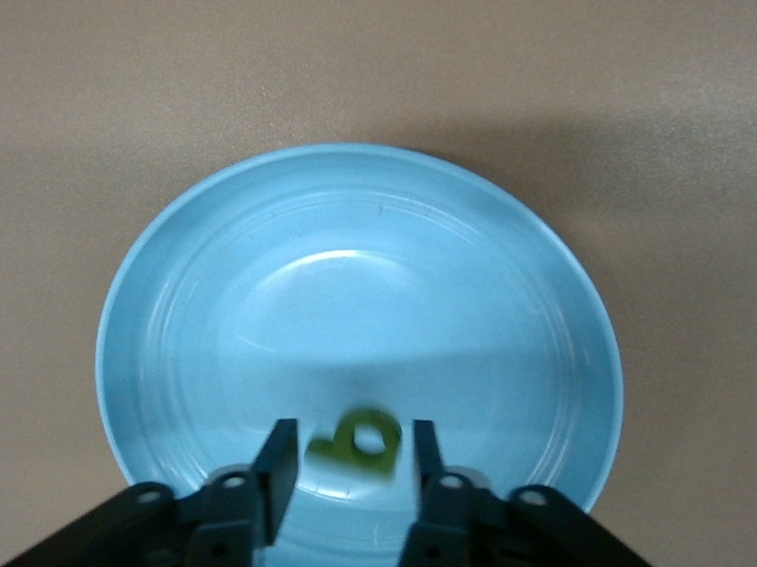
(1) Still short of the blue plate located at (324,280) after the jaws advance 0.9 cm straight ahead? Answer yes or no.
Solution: Yes
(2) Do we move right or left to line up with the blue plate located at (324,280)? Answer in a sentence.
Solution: The lateral correction needed for the blue plate located at (324,280) is to the left.
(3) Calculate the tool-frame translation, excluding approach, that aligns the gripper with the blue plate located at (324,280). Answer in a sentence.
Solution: Aligning the claw with the blue plate located at (324,280) in the gripper's frame takes 1.2 cm to the left and 6.4 cm up.
